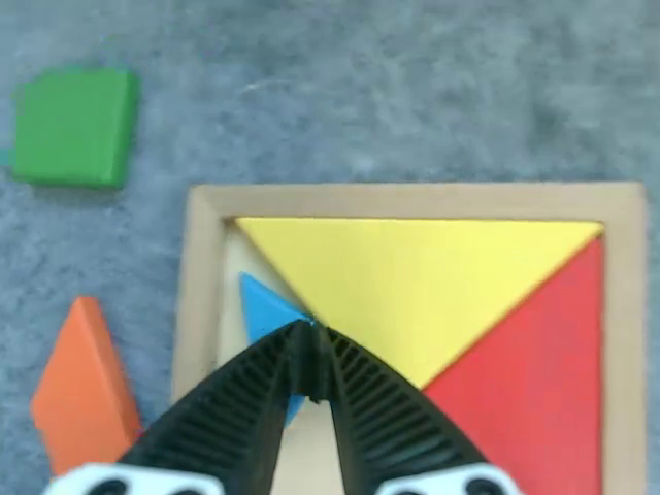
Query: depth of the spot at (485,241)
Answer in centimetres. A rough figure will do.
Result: Roughly 12 cm
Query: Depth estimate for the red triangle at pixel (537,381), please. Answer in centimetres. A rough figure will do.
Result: Roughly 11 cm
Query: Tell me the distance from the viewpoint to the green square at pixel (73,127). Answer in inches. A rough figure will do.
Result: Roughly 5 in
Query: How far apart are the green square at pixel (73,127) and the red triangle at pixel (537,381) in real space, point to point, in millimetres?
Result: Roughly 146 mm
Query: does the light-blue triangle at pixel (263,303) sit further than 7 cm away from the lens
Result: Yes
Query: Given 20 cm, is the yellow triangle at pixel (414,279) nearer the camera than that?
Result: Yes
